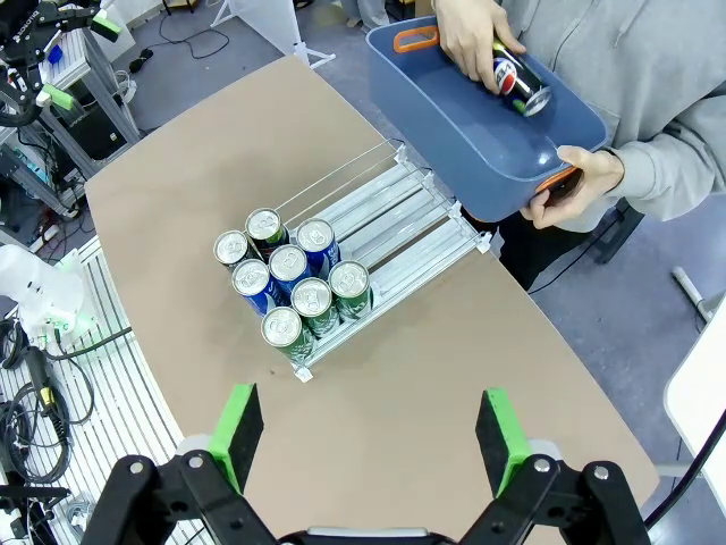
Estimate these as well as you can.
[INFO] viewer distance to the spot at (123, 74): 206.7 cm
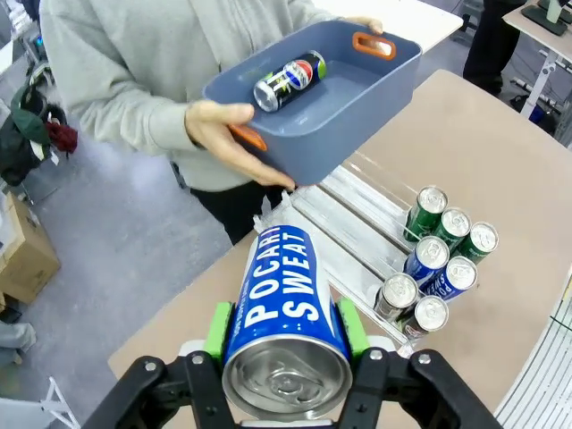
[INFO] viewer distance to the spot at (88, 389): 125.9 cm
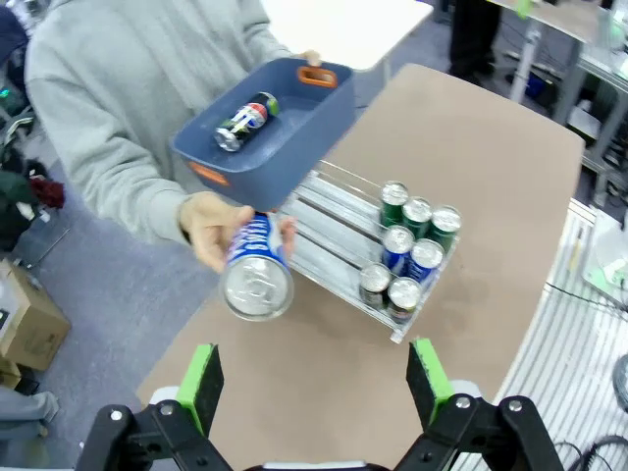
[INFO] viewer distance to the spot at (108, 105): 48.5 cm
